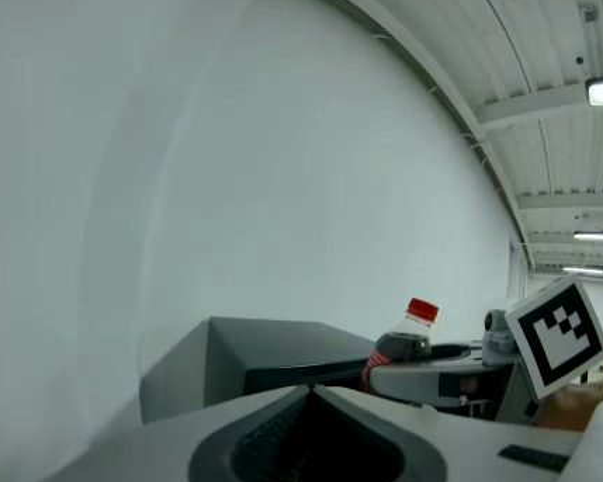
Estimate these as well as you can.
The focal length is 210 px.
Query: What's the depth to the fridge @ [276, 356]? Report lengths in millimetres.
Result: 296 mm
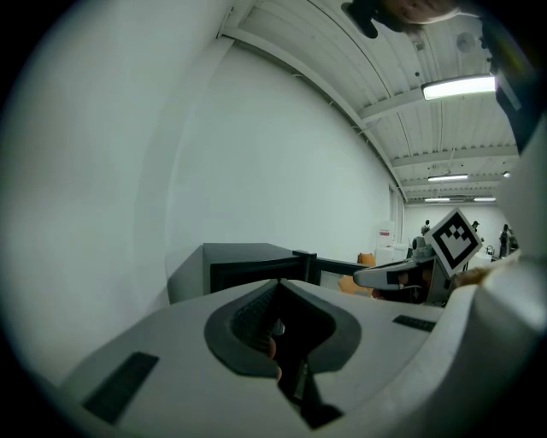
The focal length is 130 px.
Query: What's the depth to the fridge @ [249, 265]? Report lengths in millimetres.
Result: 367 mm
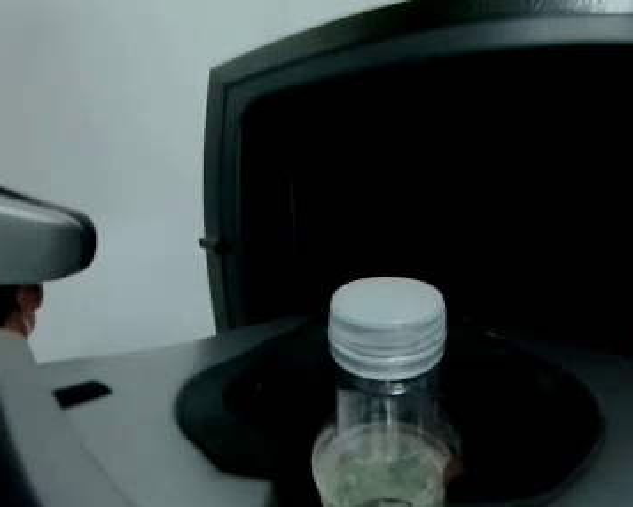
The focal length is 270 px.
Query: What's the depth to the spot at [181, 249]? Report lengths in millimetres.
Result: 514 mm
